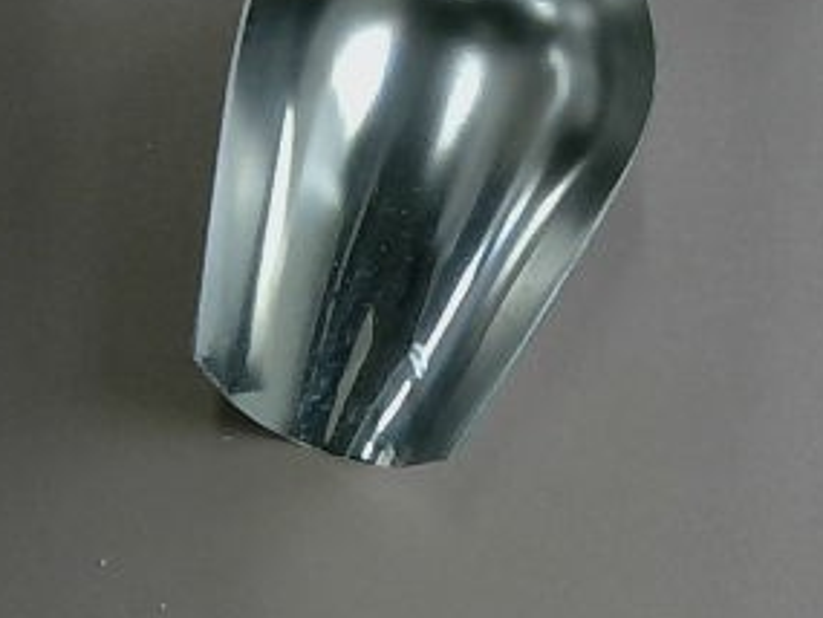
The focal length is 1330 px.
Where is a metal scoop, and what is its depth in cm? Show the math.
Location: (417, 206)
Endpoints: (241, 21), (652, 83)
Size in the image = √((652 − 241)² + (83 − 21)²) = 416 px
Physical size ≈ 9.5 cm
Distance from the camera = focal length × physical size / size in the image = 1330 × 9.5 / 416 = 30.4 cm
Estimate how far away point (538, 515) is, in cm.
34.2
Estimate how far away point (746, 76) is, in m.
0.35
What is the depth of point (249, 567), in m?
0.34
